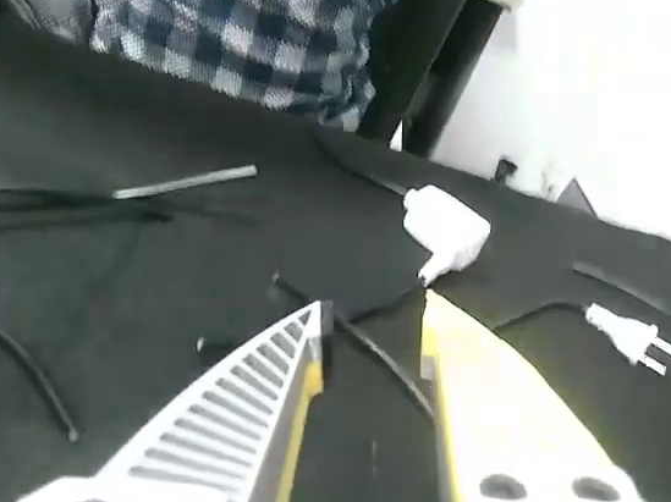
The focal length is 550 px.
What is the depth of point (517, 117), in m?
1.67
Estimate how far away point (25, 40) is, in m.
0.37
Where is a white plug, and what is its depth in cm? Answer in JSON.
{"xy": [438, 220], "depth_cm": 32.4}
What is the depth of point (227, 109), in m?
0.39
